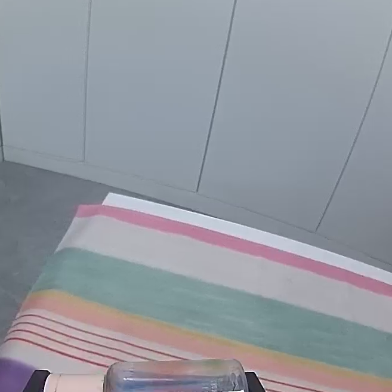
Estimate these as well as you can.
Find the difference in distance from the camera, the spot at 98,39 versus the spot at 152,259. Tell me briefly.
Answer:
Looks like 66.7 cm.
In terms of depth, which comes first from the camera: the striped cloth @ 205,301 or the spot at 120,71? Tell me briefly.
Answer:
It's the striped cloth @ 205,301.
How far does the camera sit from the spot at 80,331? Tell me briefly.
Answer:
Approximately 37.3 cm.
